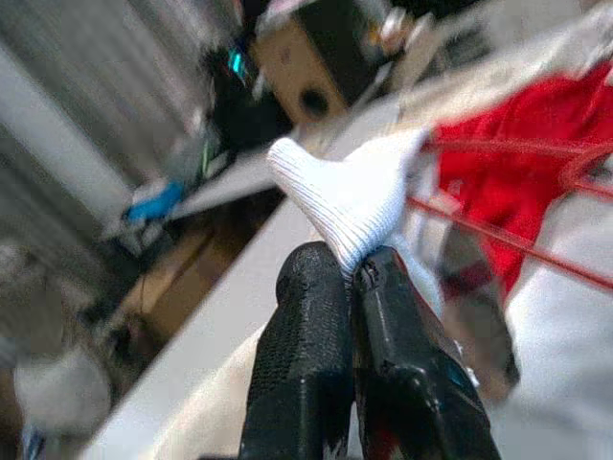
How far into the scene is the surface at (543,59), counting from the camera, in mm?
651
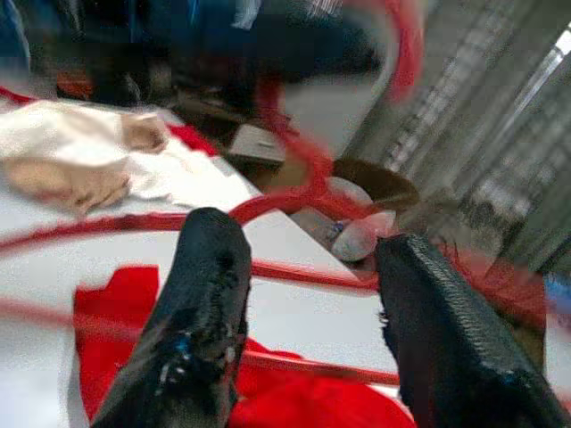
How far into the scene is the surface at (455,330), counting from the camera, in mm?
62
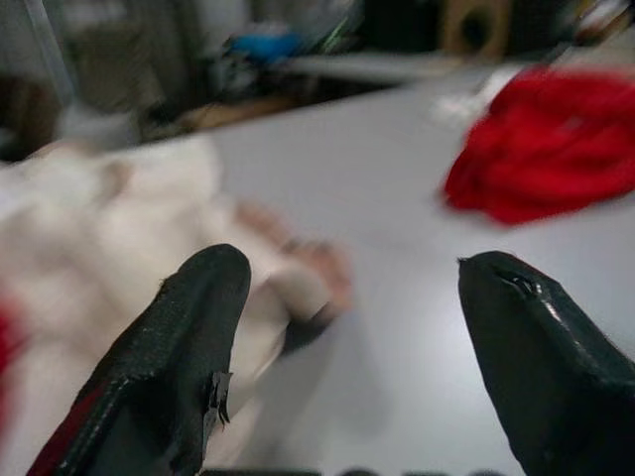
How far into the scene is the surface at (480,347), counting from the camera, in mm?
91
